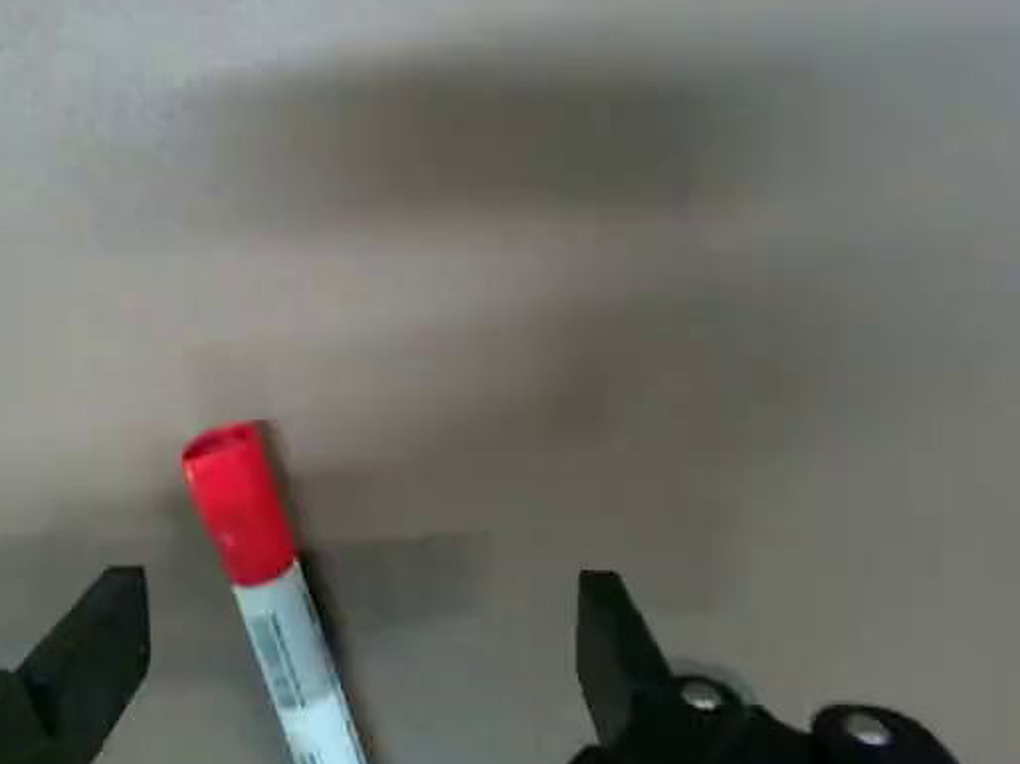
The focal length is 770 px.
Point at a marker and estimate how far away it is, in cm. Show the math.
Position in the image: (226, 462)
Edges: (248, 628), (314, 607)
Span in pixels = √((314 − 248)² + (628 − 607)²) = 69 px
Real span ≈ 1.4 cm
Depth = focal length × real span ÷ span in pixels = 770 × 1.4 ÷ 69 = 15.6 cm
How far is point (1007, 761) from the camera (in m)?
0.185
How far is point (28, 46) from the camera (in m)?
0.141
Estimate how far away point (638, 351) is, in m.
0.157
